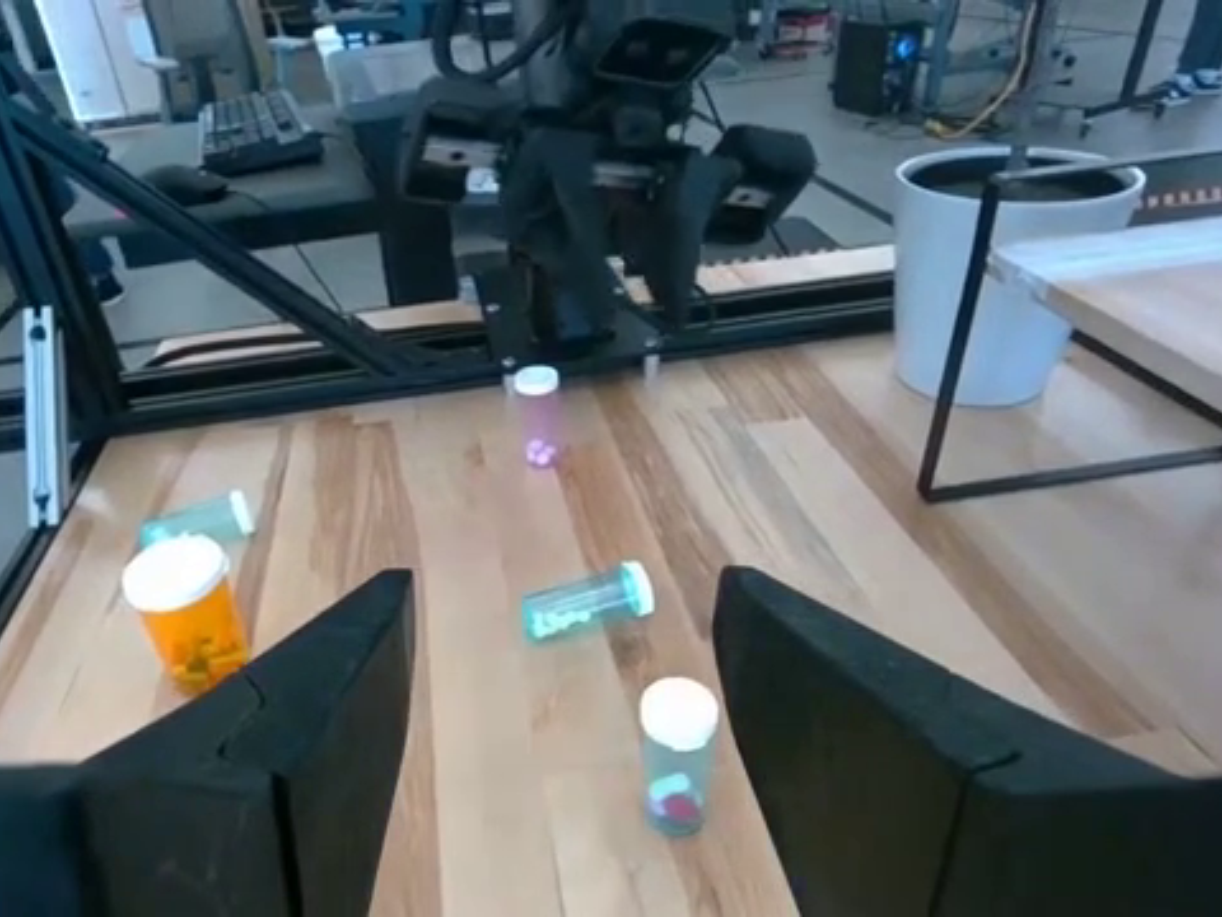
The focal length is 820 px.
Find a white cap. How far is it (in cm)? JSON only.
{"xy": [675, 701], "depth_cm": 29.2}
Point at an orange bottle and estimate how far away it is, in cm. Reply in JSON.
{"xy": [179, 574], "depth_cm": 37.2}
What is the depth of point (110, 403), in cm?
61.6
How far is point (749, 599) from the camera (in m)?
0.094
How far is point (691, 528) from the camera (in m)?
0.469
